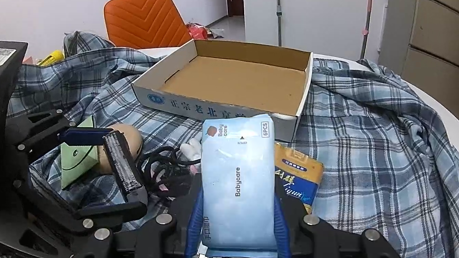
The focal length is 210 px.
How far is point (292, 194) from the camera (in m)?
0.165
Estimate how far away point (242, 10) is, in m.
3.703
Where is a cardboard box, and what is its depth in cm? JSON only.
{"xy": [211, 79], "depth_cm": 35.2}
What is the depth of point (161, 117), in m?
0.292
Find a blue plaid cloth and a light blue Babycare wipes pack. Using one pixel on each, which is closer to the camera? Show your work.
Blue plaid cloth: at (393, 175), depth ≈ 18.4 cm
Light blue Babycare wipes pack: at (238, 165), depth ≈ 10.6 cm
Depths: 10.6 < 18.4
Closer to the camera: light blue Babycare wipes pack
